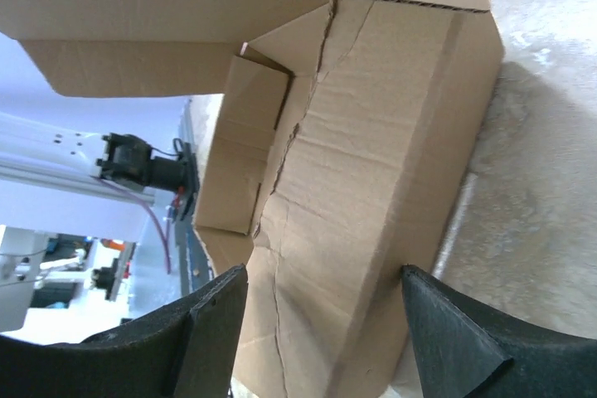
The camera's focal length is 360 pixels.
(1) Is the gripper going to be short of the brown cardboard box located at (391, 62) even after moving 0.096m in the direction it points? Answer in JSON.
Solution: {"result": false}
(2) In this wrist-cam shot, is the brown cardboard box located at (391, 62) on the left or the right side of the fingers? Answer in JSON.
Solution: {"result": "right"}
